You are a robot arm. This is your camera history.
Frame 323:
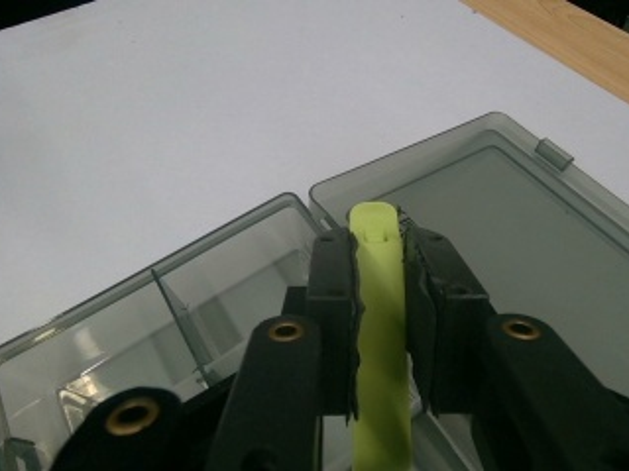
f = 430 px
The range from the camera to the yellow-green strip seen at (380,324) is 0.087 m.
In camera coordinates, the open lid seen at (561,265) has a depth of 0.196 m.
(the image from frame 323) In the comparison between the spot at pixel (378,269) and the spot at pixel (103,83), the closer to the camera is the spot at pixel (378,269).
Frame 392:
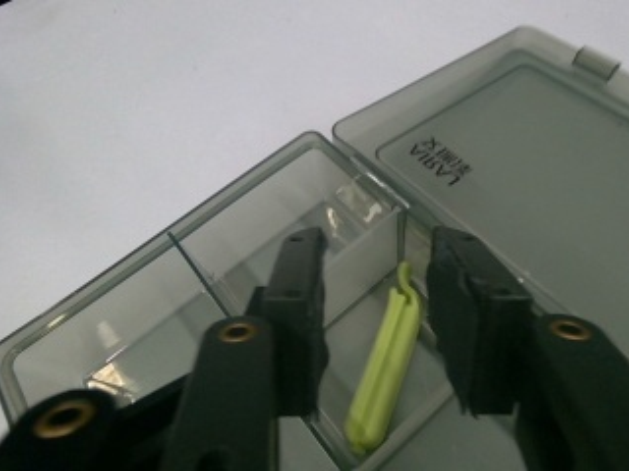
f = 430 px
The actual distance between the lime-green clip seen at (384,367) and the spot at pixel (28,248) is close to 0.176 m.
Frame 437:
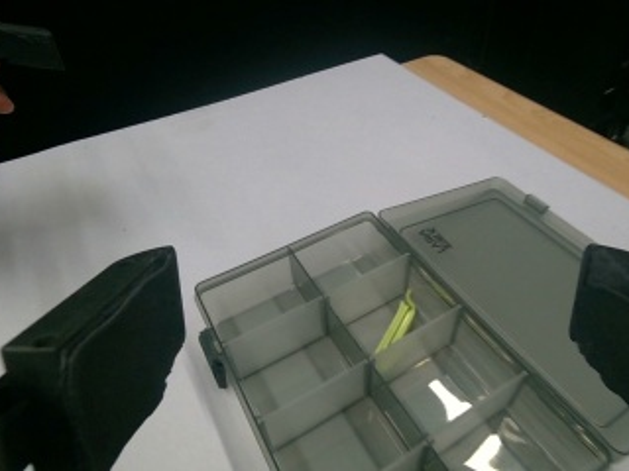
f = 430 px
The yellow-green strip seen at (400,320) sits 0.277 m from the camera.
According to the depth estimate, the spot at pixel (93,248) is 0.357 m from the camera.
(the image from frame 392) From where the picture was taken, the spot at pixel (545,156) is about 0.183 m away.
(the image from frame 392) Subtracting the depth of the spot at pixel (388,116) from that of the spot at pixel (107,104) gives 0.066 m.
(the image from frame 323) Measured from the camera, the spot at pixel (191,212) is 0.235 m away.
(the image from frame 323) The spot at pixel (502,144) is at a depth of 0.234 m.
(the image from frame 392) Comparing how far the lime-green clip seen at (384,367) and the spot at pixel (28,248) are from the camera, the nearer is the lime-green clip seen at (384,367).
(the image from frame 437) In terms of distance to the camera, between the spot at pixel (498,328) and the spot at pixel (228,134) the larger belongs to the spot at pixel (228,134).
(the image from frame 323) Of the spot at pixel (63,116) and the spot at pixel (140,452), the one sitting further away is the spot at pixel (63,116).
